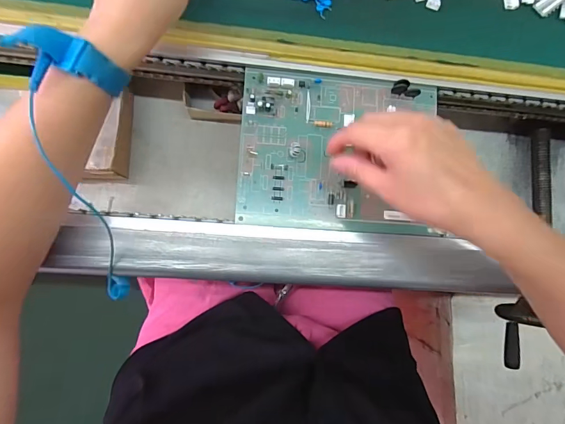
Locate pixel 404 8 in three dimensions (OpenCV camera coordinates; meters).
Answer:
(0.119, -0.198, 0.366)

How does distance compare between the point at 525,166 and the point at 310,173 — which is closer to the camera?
the point at 310,173

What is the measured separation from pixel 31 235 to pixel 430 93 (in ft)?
1.182

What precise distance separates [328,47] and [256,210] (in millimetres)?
165

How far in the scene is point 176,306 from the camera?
1.563 ft

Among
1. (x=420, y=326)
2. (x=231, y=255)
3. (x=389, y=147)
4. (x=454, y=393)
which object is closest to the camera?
(x=389, y=147)

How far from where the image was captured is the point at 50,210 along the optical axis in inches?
11.04

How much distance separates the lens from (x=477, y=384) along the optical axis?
1.895ft

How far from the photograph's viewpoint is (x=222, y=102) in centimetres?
42.4

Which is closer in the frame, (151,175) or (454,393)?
(151,175)

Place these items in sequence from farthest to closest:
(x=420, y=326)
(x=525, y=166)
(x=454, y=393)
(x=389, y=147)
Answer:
(x=420, y=326), (x=454, y=393), (x=525, y=166), (x=389, y=147)

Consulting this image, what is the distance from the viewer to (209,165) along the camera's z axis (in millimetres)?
450

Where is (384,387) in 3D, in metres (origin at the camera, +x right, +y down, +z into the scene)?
(0.089, 0.151, 0.330)

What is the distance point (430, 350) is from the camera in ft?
2.133

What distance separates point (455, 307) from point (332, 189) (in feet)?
1.208

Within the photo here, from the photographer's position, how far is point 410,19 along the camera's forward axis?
1.217ft

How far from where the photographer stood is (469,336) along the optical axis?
58.3 cm

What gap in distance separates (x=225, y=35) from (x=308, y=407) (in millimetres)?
320

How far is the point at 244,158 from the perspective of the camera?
1.144 ft

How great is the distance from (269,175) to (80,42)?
6.77 inches

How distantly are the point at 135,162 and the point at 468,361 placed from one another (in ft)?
1.814

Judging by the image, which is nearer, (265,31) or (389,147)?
(389,147)

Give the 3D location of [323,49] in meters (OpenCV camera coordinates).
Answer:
(0.039, -0.150, 0.351)
